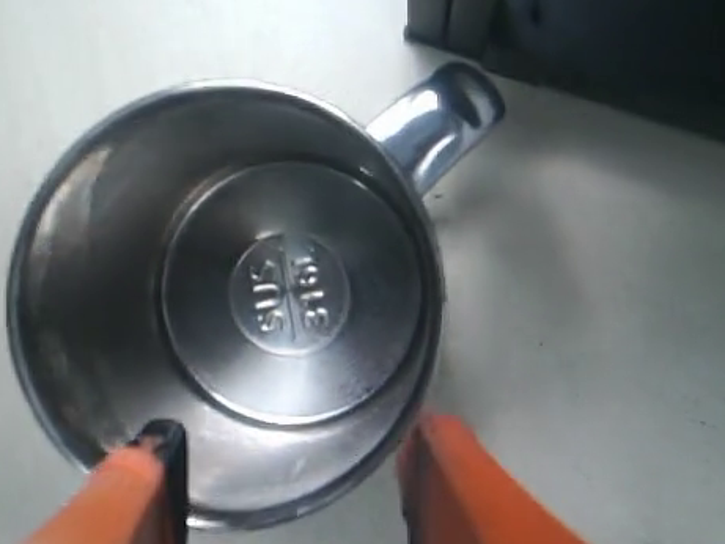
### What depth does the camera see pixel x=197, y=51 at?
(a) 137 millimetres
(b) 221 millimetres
(b)

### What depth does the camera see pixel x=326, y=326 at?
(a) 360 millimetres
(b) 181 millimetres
(b)

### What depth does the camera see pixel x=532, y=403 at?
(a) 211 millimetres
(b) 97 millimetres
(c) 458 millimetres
(a)

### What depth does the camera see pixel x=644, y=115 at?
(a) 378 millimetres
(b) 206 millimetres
(b)

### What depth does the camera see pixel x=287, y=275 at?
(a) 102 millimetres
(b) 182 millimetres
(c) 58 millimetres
(b)

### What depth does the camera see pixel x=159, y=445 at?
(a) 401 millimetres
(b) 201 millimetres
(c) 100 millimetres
(c)

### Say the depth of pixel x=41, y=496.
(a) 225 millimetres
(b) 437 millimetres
(a)

